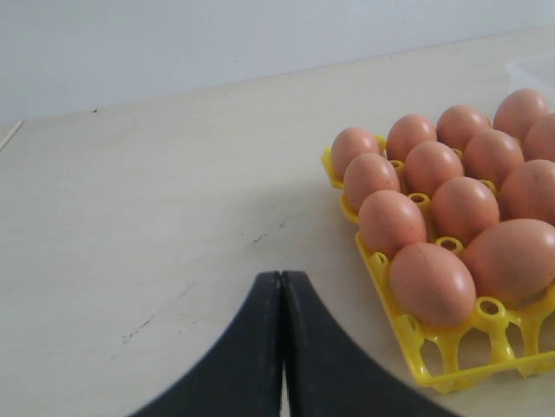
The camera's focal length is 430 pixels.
Point 166,55 or the yellow tray at 434,369, which one's closer? Format: JSON

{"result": "yellow tray at 434,369"}

Check whether the distance from the camera to point 345,168 is below 20cm. Format: JSON

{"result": false}

What depth does the camera see point 517,281 at in centimetres? Format: JSON

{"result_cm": 22.9}

